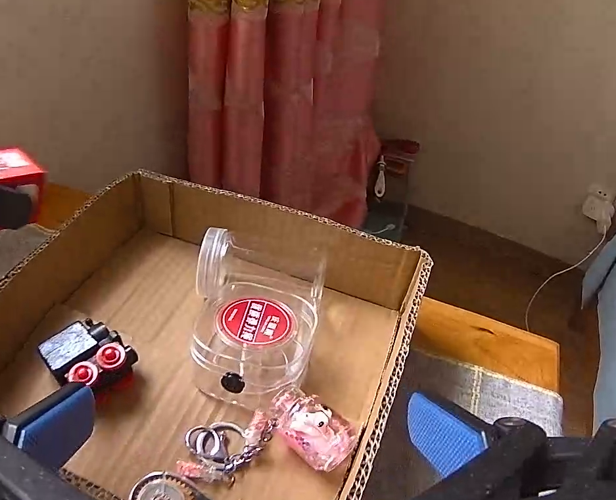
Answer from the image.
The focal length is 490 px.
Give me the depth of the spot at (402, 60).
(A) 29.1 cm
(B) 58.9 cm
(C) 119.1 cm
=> (C) 119.1 cm
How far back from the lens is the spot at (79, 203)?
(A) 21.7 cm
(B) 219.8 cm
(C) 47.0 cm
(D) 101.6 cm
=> (C) 47.0 cm
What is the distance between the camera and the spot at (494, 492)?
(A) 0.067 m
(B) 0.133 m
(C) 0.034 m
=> (A) 0.067 m
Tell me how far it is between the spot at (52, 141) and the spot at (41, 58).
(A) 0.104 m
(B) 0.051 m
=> (A) 0.104 m
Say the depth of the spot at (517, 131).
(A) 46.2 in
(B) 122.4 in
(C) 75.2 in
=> (A) 46.2 in
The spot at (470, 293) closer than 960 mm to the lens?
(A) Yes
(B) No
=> (B) No
